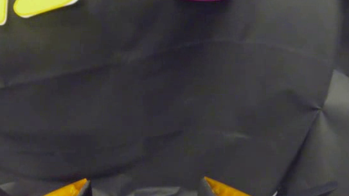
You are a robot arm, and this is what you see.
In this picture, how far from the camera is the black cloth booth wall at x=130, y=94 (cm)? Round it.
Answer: 51cm
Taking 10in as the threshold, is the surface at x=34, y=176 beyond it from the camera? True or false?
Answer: true
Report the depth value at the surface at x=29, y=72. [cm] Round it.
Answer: 40cm
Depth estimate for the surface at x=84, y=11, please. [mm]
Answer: 344mm
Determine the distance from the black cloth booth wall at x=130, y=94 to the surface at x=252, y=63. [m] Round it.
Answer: 0.32m
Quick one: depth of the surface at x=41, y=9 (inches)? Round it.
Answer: 12in
